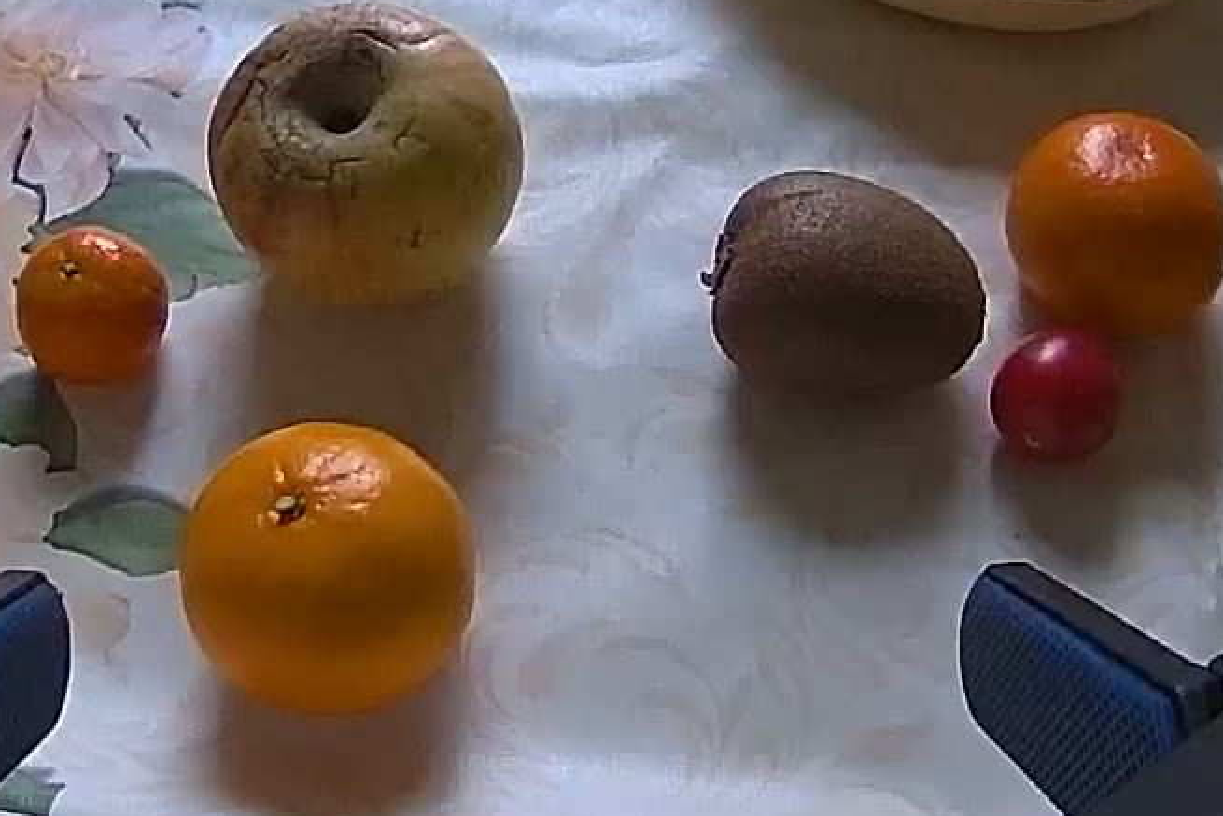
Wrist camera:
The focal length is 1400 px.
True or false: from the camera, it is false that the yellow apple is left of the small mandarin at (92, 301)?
true

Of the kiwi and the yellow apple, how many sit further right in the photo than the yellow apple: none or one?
one

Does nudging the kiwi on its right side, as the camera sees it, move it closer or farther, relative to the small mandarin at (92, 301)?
closer

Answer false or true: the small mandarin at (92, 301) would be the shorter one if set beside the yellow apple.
true

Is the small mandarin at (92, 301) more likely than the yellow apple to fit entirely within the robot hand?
yes

